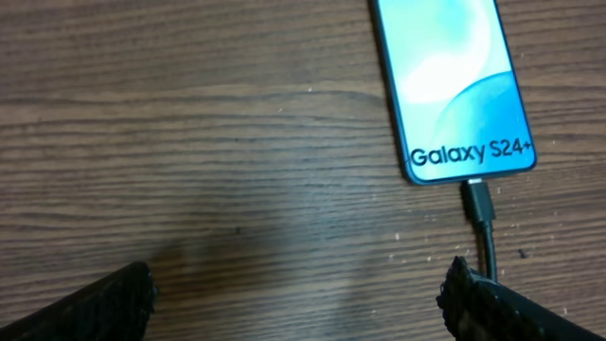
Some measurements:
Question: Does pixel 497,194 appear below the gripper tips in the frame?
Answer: nope

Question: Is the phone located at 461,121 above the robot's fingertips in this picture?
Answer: yep

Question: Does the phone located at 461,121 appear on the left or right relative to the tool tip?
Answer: right

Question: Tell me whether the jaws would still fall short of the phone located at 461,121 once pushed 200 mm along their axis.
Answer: nope

